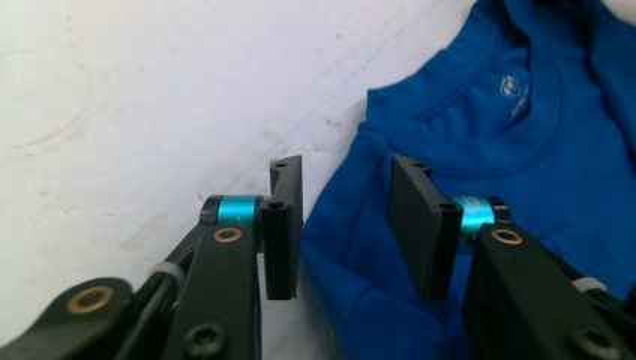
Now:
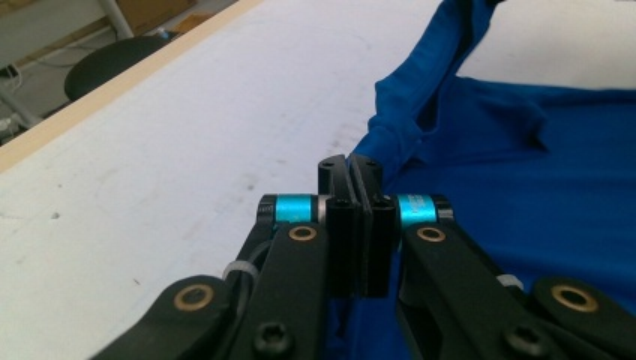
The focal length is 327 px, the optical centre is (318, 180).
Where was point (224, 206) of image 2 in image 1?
[217, 190]
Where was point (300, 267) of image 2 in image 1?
on the gripper
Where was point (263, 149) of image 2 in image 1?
[300, 91]
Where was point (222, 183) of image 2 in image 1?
[219, 141]
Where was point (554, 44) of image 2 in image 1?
out of view
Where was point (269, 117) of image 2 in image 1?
[314, 35]
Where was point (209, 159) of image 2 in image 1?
[197, 85]
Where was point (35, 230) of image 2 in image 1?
out of view
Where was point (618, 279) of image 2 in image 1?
out of view
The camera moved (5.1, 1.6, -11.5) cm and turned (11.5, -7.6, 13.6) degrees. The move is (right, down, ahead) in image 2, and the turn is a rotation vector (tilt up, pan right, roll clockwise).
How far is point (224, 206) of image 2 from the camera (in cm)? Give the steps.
Match in image 1: (217, 190)
Lens distortion: small
Without the rotation = (217, 190) rotated by (-11.5, 7.6, -13.6) degrees = (273, 274)
Parallax in y = 274 − 206 = 68 px
Pixels from centre = 274 − 180 = 94 px
Depth = (focal length × move down − pixels from centre × move ahead) / parallax = (327 × 1.6 − 94 × (-11.5)) / 68 = (523.2 − (-1081)) / 68 = 1604.2 / 68 = 23.6 cm
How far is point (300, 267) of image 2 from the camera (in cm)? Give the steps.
Match in image 1: it moves with the camera, so can't triangulate
Depth by eye ≈ 6.2 cm
